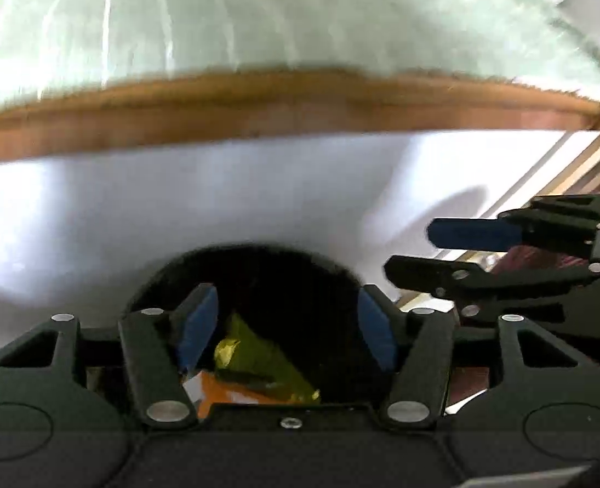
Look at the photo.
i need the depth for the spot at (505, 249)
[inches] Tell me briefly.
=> The camera sees the spot at (505, 249) at a depth of 8.3 inches.
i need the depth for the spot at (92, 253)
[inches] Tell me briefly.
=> The camera sees the spot at (92, 253) at a depth of 13.1 inches.
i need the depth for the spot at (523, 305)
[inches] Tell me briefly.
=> The camera sees the spot at (523, 305) at a depth of 5.5 inches.
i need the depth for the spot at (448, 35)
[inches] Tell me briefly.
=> The camera sees the spot at (448, 35) at a depth of 10.0 inches.
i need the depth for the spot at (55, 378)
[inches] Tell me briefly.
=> The camera sees the spot at (55, 378) at a depth of 2.5 inches.
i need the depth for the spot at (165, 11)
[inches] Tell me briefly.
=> The camera sees the spot at (165, 11) at a depth of 6.9 inches.
